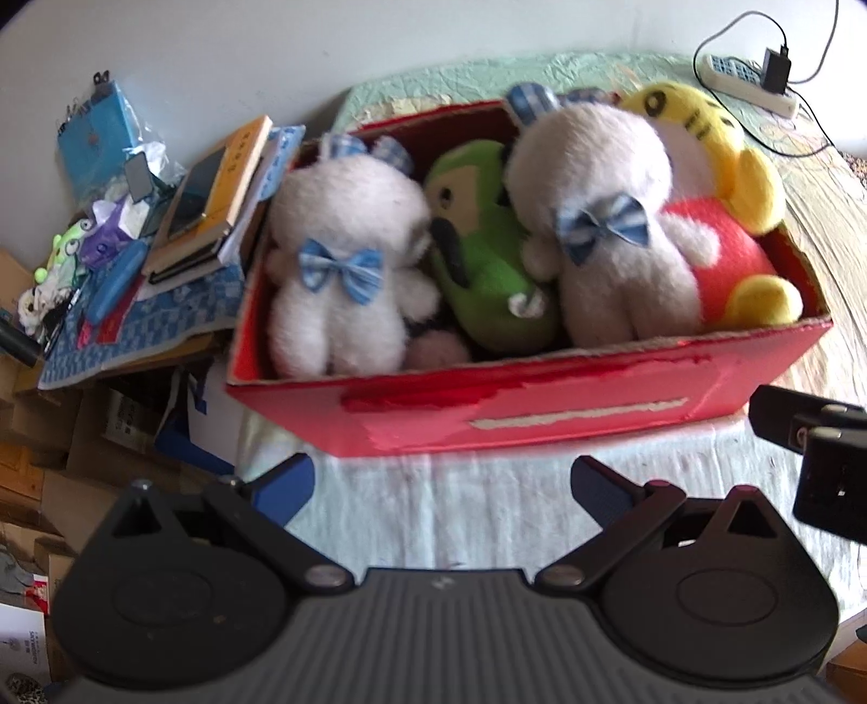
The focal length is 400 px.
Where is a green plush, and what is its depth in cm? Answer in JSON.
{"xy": [488, 271], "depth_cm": 18.2}
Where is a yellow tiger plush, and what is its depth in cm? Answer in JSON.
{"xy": [721, 217], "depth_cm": 15.4}
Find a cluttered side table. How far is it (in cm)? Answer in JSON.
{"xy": [141, 304], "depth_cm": 42.0}
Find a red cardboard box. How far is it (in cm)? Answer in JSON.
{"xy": [542, 412], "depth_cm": 18.3}
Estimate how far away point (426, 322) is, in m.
0.199
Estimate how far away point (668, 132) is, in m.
0.158
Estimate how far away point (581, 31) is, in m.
0.438
